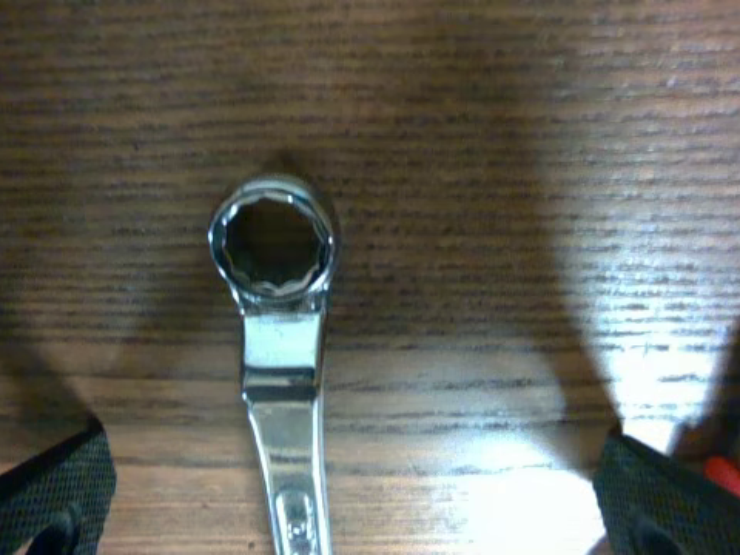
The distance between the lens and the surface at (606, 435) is 9.7 centimeters.
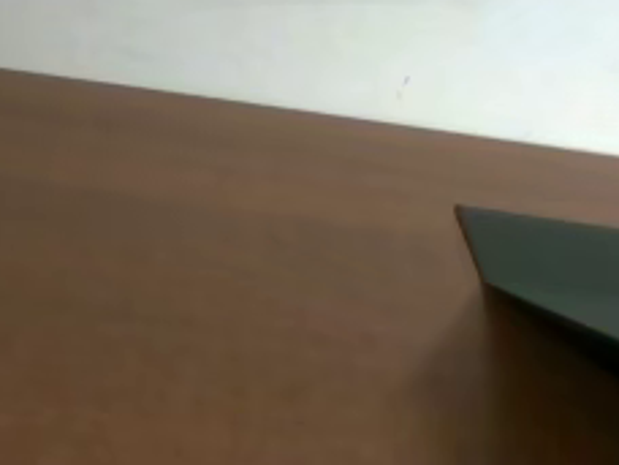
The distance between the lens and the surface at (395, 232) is 51.2 centimeters.
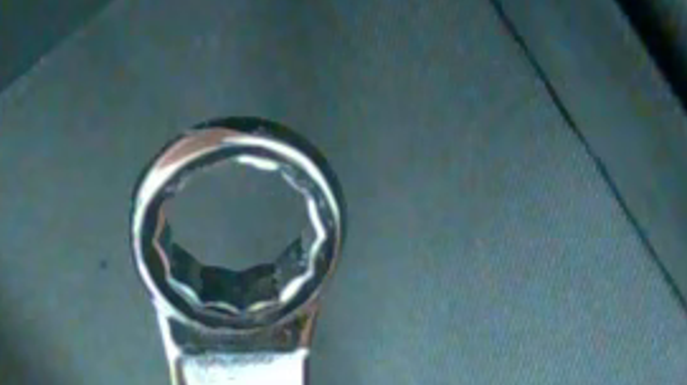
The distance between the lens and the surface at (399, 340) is 17.1 centimeters.
